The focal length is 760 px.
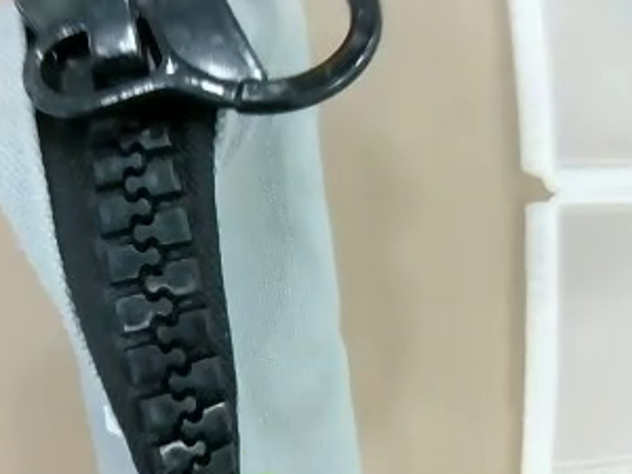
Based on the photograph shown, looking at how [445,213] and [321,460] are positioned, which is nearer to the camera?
[321,460]

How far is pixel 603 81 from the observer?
0.493 m

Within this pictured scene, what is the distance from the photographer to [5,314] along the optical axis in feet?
1.597

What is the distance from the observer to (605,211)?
502 millimetres

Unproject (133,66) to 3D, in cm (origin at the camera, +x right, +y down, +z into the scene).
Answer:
(-2.6, -2.5, 10.9)

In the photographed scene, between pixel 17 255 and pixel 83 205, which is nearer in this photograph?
pixel 83 205

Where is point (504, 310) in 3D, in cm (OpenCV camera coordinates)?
(12.8, 4.8, 50.7)

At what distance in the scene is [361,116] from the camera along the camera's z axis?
0.488 meters

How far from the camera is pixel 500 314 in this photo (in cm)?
50.7

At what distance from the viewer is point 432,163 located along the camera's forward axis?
495 millimetres

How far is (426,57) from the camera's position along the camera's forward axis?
48.7cm

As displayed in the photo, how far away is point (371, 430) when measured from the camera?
0.509 metres

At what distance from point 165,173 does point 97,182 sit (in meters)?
0.010

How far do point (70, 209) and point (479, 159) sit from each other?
1.360ft

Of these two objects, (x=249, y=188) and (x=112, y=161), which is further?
(x=249, y=188)

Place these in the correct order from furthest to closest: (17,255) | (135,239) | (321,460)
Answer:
1. (17,255)
2. (321,460)
3. (135,239)

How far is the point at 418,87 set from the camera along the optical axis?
0.489 meters

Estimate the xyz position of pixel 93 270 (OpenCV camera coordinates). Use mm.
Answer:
(-33, 5, 110)

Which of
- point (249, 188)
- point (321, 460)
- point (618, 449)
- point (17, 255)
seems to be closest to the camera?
point (249, 188)

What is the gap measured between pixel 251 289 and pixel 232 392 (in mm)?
51

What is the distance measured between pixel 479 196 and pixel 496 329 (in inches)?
3.53

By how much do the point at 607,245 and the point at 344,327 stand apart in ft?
0.629

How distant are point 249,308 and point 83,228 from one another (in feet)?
0.198
